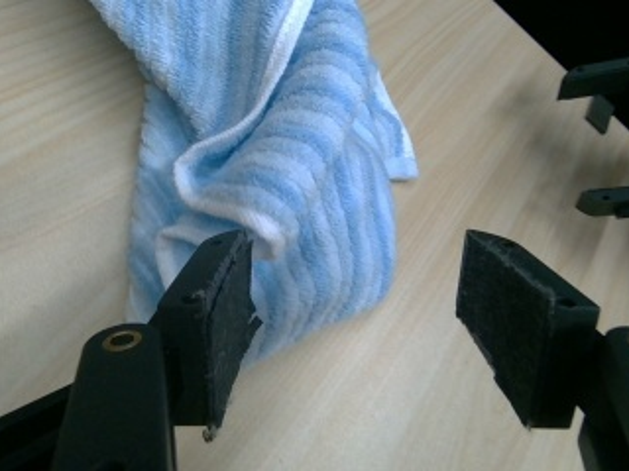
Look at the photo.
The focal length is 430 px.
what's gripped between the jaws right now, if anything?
Nothing, the jaws are open.
For my depth test, please say which of the spot at pixel (87, 108) and the towel near (295, 167) is the farther object.
spot at pixel (87, 108)
Could you estimate how far the spot at pixel (303, 358) is from the camera? In millimeters, please. Number only.
170
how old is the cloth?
Can't tell from the photo.
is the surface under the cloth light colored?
Yes, it's a light wood-grain surface.
What's the length of the vector from the spot at pixel (274, 307) to the towel near (295, 167)? In millimeters, please. Number only.
48
How far off is the spot at pixel (50, 267) from whoever took this picture? In millimeters, please. Number only.
148
